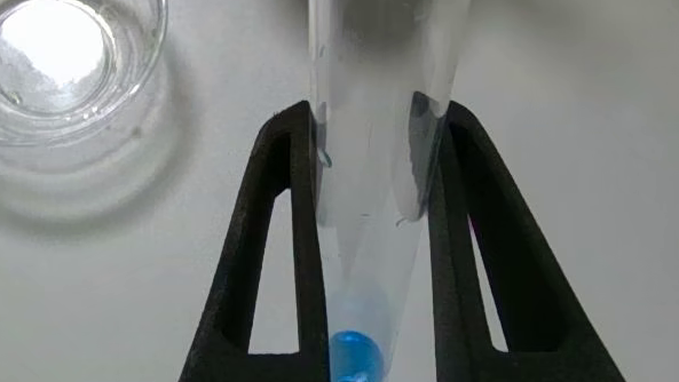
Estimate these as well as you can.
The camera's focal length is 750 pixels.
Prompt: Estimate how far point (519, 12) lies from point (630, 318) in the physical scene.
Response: 5.0 inches

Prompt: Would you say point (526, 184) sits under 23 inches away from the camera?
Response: yes

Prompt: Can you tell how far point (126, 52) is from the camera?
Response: 10.6 inches

